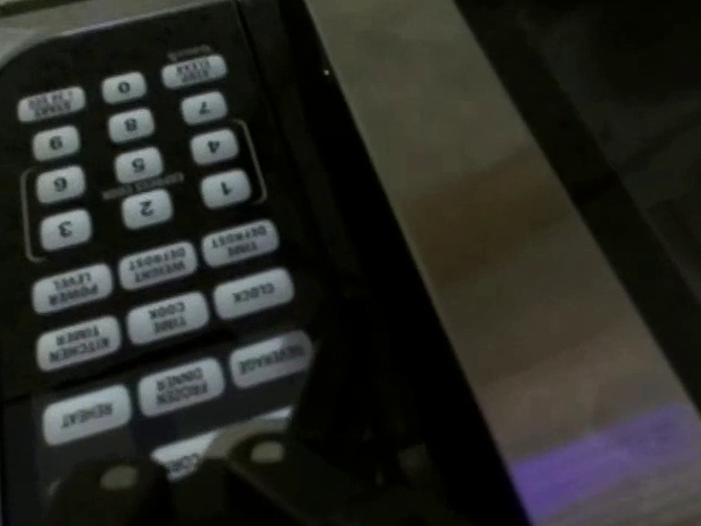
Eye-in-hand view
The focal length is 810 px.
(1) Given 30 cm, is the flat steel door handle at (480, 211) nearer the camera than that?
A. No
B. Yes
Solution: B. Yes
(2) How far into the scene is pixel (169, 337), counting from the camera?
A. 17.7 cm
B. 7.3 cm
C. 11.4 cm
Solution: A. 17.7 cm
(3) Tell me the distance between the camera and pixel (607, 364).
A. 12.2 cm
B. 22.7 cm
Solution: A. 12.2 cm
(4) Is it the case that pixel (226, 19) is closer to the camera than pixel (103, 498)?
A. Yes
B. No
Solution: B. No
